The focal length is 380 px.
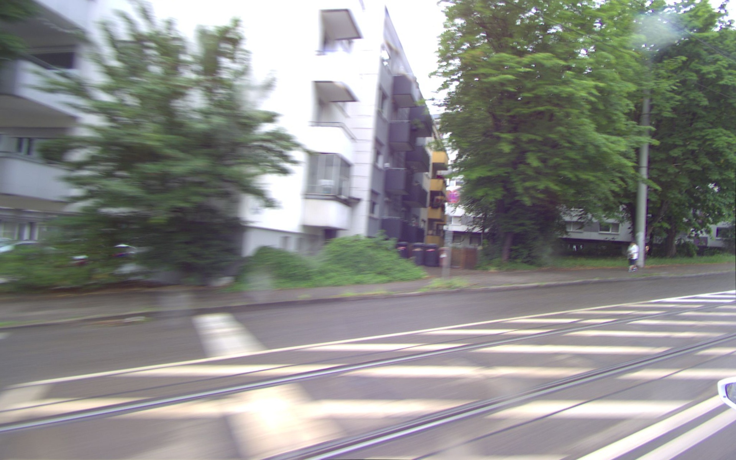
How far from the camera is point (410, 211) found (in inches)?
1227

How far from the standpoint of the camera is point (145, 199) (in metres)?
8.31

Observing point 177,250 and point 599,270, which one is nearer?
point 177,250

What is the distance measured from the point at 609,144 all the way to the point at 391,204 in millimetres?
13805

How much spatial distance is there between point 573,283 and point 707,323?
6.34 metres

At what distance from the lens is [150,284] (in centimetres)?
1047

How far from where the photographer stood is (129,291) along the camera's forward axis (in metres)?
9.39

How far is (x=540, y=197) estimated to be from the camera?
53.0 feet

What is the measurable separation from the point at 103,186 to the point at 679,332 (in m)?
11.7

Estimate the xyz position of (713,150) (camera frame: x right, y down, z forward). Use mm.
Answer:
(19841, -4579, 21860)

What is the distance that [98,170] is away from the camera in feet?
34.0

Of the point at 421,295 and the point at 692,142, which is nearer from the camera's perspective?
the point at 421,295

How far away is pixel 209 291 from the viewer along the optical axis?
32.3 feet

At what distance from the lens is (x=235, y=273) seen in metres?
11.2

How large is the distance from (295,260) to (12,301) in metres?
6.44

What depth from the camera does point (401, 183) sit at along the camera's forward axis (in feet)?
72.9

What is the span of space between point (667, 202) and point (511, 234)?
53.2ft

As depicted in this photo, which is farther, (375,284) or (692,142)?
(692,142)

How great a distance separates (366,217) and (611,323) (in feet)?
47.3

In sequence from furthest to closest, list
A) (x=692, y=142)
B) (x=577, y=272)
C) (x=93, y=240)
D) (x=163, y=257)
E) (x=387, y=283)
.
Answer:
1. (x=692, y=142)
2. (x=577, y=272)
3. (x=387, y=283)
4. (x=163, y=257)
5. (x=93, y=240)

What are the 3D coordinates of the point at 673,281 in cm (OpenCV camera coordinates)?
(1136, 175, 1416)

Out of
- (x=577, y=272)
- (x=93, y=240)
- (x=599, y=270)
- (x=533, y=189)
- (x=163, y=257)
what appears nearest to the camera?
(x=93, y=240)

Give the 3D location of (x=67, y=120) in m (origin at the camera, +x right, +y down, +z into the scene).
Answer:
(-10.15, -3.60, 12.63)
